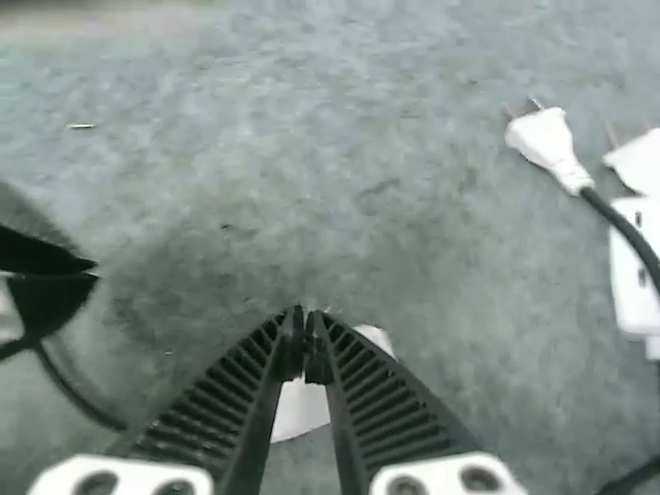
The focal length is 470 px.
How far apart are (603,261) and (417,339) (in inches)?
3.12

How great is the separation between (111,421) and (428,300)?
0.395 ft

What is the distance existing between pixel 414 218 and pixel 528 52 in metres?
0.10

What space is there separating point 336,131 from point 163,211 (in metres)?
0.08

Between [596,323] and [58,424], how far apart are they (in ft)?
0.64

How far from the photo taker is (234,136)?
21.2cm

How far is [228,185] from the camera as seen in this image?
201 millimetres

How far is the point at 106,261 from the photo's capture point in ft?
0.61

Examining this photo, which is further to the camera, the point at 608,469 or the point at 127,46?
the point at 127,46

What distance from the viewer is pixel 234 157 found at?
20.7 cm

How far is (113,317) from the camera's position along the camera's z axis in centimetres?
17.7

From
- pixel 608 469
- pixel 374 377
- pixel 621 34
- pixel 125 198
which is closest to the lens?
pixel 374 377

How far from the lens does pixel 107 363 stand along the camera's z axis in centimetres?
17.1

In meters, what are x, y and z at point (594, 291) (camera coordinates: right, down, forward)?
(0.101, 0.018, 0.176)

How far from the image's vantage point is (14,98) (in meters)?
0.22

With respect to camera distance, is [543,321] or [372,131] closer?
[543,321]

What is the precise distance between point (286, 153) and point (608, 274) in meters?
0.14

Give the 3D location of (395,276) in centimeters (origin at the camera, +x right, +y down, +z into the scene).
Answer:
(2.7, 1.3, 18.1)

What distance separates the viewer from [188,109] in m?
0.22

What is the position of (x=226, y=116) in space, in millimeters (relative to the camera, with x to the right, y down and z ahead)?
(-46, -59, 217)

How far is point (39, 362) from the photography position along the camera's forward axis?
0.17 meters

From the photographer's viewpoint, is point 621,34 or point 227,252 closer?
point 227,252

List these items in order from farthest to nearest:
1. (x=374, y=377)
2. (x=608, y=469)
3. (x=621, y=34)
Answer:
(x=621, y=34)
(x=608, y=469)
(x=374, y=377)
